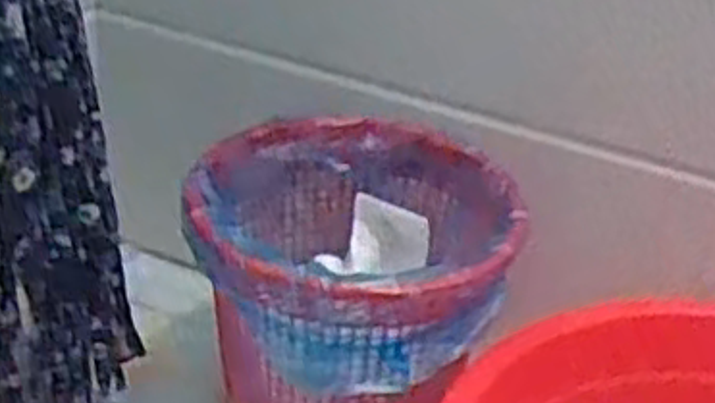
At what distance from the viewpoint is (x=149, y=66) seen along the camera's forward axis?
1.151 metres

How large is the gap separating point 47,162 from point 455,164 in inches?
13.68

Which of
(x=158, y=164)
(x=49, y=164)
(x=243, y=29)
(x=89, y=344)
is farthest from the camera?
(x=158, y=164)

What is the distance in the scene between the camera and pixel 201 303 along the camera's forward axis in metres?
1.156

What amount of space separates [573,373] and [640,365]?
6.5cm

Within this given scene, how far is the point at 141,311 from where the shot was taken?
113.7 cm

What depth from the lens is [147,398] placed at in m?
1.059

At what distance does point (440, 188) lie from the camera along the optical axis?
1.007m

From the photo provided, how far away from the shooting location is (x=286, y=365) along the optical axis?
0.853 m

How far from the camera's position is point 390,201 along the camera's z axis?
1.027 metres

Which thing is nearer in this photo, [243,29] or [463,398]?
[463,398]

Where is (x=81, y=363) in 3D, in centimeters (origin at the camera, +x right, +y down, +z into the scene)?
(-21.0, 12.4, 91.8)

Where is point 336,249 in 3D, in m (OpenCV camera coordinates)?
(-0.018, 0.042, 1.041)

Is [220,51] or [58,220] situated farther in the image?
[220,51]

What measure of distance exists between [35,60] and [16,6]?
0.123 feet

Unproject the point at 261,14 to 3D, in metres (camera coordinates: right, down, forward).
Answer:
(-0.077, -0.150, 0.961)

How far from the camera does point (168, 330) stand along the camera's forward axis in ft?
3.703

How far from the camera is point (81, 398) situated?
932 mm

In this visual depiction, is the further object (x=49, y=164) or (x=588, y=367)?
(x=588, y=367)

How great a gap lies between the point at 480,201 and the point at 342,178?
0.394 feet

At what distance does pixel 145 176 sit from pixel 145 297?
0.180 meters

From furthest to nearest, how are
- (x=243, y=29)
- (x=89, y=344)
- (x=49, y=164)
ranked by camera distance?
1. (x=243, y=29)
2. (x=89, y=344)
3. (x=49, y=164)

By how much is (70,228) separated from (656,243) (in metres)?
0.466
